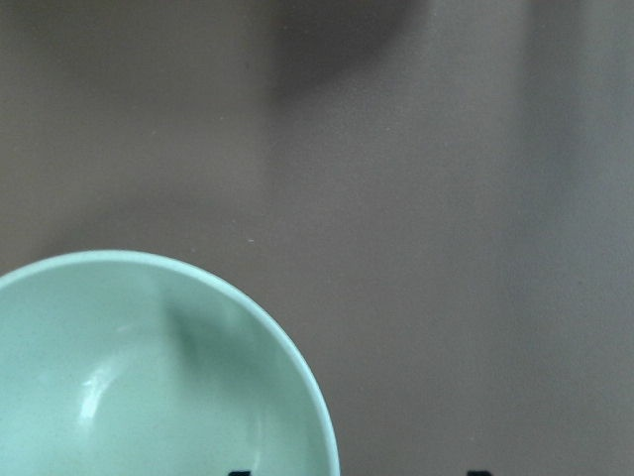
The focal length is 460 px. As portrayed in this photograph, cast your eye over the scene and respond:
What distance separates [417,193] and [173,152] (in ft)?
0.342

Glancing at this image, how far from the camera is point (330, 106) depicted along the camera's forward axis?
0.196 metres

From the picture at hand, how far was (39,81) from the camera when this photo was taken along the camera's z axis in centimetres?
19.5

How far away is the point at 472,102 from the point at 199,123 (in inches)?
4.60

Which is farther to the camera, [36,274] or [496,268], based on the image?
[496,268]

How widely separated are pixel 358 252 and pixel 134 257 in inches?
3.42

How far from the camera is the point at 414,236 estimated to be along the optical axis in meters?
0.192

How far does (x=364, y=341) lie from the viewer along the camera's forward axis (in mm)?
188

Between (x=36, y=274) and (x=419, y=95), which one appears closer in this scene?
(x=36, y=274)

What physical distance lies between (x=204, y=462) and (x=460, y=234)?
13.8 cm

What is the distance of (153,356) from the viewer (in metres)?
0.183

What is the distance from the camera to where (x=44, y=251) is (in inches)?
7.42

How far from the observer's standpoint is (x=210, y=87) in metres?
0.196

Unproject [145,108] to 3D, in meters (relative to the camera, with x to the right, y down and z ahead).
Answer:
(-0.073, -0.054, 0.194)

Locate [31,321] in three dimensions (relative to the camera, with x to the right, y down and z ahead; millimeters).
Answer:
(-97, 29, 154)

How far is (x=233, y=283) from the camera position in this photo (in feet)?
0.620

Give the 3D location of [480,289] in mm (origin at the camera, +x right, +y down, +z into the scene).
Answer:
(68, 22, 190)

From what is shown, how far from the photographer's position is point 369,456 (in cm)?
18.3

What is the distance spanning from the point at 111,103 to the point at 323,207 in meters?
0.100

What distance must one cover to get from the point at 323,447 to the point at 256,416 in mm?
36
